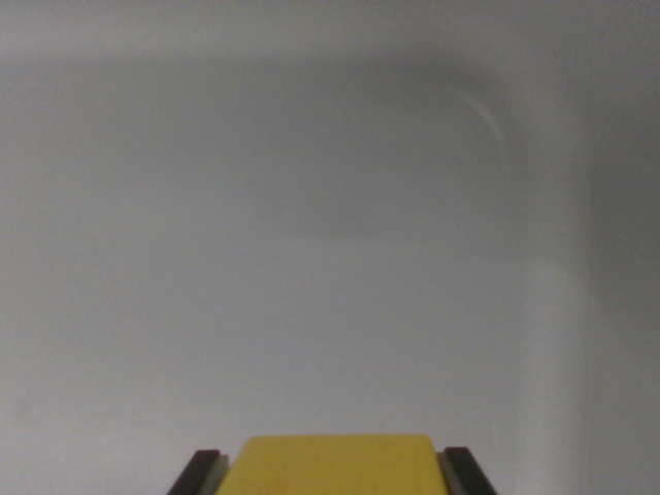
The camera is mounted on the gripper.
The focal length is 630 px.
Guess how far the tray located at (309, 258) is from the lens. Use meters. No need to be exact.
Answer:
0.29 meters
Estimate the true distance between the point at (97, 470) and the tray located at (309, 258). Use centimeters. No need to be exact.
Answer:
15 centimeters
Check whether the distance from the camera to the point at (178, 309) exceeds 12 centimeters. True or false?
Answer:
true
